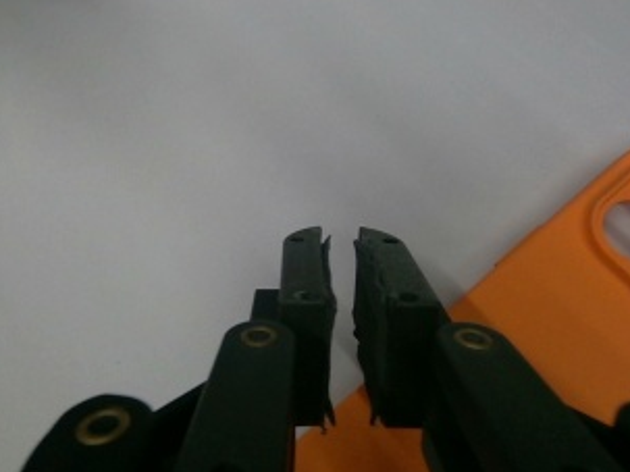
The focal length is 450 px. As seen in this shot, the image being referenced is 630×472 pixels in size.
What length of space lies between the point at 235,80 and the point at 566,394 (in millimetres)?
135

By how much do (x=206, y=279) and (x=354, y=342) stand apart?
4.9cm

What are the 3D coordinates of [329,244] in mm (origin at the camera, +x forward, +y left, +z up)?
(131, -4, -2)

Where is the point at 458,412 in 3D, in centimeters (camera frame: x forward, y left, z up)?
(6.1, -1.9, -2.4)

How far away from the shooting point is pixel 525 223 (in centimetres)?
13.4

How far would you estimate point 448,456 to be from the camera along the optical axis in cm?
6.8

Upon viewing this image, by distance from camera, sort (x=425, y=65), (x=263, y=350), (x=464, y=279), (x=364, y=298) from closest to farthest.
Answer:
(x=263, y=350) < (x=364, y=298) < (x=464, y=279) < (x=425, y=65)

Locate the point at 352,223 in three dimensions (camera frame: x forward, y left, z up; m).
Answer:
(0.137, -0.011, 0.004)

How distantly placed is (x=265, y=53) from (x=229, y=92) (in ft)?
0.066

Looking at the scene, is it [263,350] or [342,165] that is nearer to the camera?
[263,350]

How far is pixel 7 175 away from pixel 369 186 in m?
0.122

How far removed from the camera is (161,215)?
0.141 meters

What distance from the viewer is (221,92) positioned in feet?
0.510

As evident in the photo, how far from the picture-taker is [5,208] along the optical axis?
0.475 ft

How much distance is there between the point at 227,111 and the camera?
0.153 m

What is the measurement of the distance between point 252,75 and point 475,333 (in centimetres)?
12.2

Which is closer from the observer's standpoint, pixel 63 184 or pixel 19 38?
pixel 63 184

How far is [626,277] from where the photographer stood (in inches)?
4.60

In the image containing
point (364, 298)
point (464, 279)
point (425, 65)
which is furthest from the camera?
point (425, 65)

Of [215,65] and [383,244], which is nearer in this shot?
[383,244]

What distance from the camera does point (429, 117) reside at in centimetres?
14.8

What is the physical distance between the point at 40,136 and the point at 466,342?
155 millimetres

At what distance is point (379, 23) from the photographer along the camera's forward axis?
162mm
